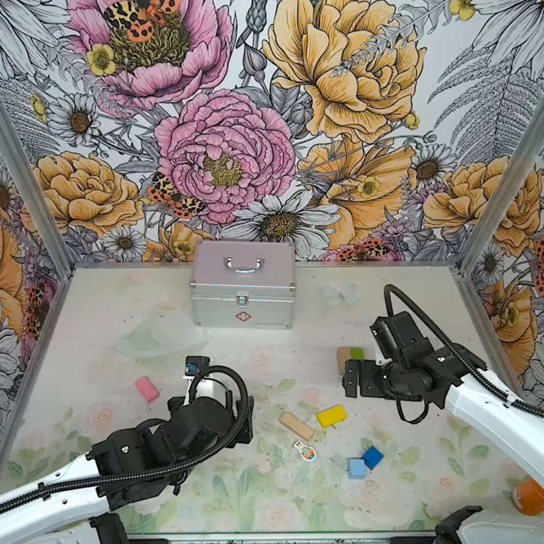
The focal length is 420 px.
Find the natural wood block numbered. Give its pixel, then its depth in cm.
(300, 427), 91.3 cm
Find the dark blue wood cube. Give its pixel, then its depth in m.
(372, 457), 0.860 m
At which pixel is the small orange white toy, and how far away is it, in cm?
(308, 453), 87.0 cm
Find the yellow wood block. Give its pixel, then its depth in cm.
(335, 416), 93.6 cm
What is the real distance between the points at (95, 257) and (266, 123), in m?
0.648
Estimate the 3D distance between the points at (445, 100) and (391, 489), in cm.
82.8
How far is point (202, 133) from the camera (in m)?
0.972
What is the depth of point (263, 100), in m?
0.917
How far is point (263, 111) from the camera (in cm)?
93.3
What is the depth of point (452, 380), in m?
0.542
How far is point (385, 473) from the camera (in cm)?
85.5
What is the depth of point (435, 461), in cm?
88.4
